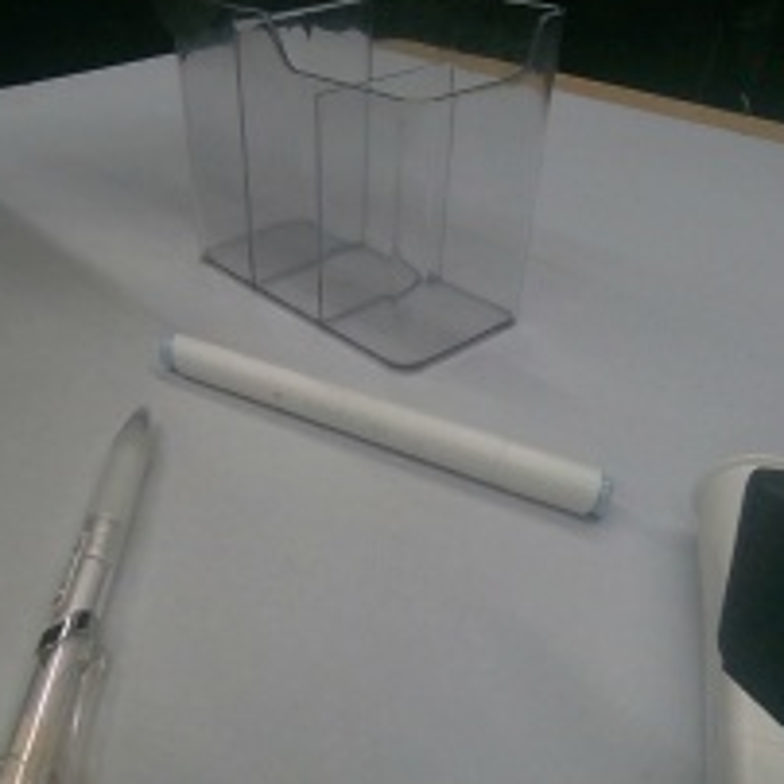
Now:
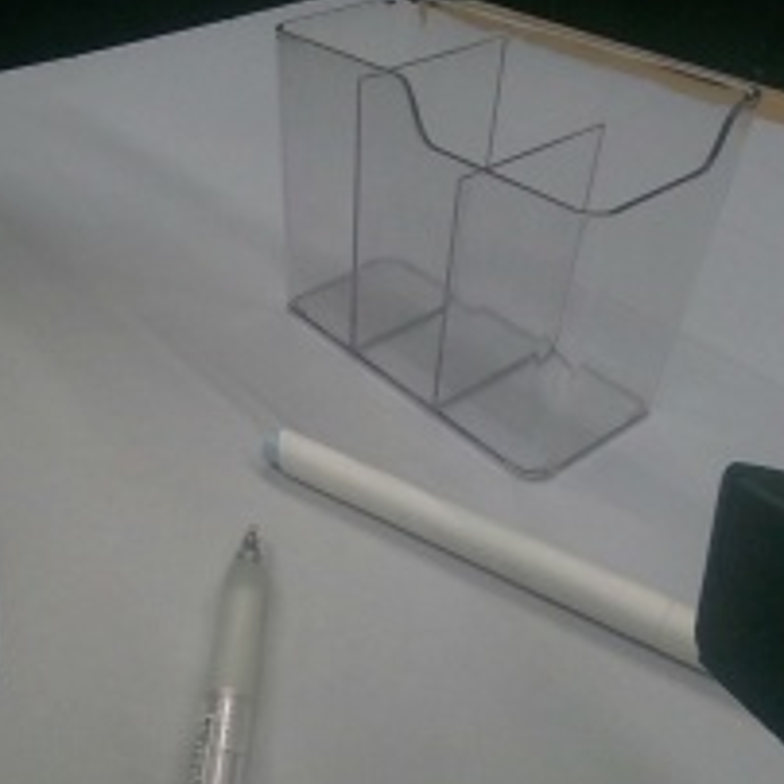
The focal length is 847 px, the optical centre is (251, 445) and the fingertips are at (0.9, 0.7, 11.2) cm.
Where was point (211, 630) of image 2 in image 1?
[97, 481]
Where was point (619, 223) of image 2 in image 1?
[444, 110]
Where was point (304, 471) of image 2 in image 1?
[194, 367]
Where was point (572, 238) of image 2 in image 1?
[407, 131]
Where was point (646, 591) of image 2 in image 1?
[487, 436]
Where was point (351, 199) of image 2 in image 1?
[240, 141]
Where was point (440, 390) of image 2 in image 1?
[324, 308]
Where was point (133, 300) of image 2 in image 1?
[63, 259]
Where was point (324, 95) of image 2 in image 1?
[214, 59]
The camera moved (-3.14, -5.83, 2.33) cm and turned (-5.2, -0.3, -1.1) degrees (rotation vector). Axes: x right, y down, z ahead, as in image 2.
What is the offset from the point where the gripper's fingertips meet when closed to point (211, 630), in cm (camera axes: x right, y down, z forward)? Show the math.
Same point in image 1: (97, 481)
Lens distortion: small
Without the rotation = (97, 481) rotated by (5.2, 0.3, 1.1) degrees = (102, 401)
Parallax in y = 401 - 630 = -229 px
Pixels from centre = 401 - 445 = -44 px
Depth = (focal length * move down - pixels from centre * move ahead) / parallax = (847 * (-5.83) - (-44) * 2.33) / (-229) = (-4938.01 - (-102.52)) / (-229) = -4835.49 / (-229) = 21.1 cm
Right of the camera = (x - centre x) * depth / focal length = (211 - 251) * 21.1 / 847 = -1.0 cm
Down from the camera = (y - centre y) * depth / focal length = (630 - 445) * 21.1 / 847 = 4.6 cm
From the fingertips = (right, down, depth) - fingertips = (-1.0, 4.6, 21.1) - (0.9, 0.7, 11.2) = (-1.9, 3.9, 9.9) cm
Would the fingertips close on that exact spot? no
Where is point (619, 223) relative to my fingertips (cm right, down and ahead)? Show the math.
Same point in image 1: (444, 110)
Lens distortion: small
Without the rotation = (444, 110) rotated by (5.2, 0.3, 1.1) degrees = (464, 21)
Parallax in y = 21 - 223 = -202 px
Pixels from centre = 21 - 445 = -424 px
Depth = (focal length * move down - pixels from centre * move ahead) / parallax = (847 * (-5.83) - (-424) * 2.33) / (-202) = (-4938.01 - (-987.92)) / (-202) = -3950.09 / (-202) = 19.6 cm
Right of the camera = (x - centre x) * depth / focal length = (619 - 251) * 19.6 / 847 = 8.5 cm
Down from the camera = (y - centre y) * depth / focal length = (223 - 445) * 19.6 / 847 = -5.1 cm
From the fingertips = (right, down, depth) - fingertips = (8.5, -5.1, 19.6) - (0.9, 0.7, 11.2) = (7.6, -5.8, 8.4) cm
Would the fingertips close on that exact spot? no
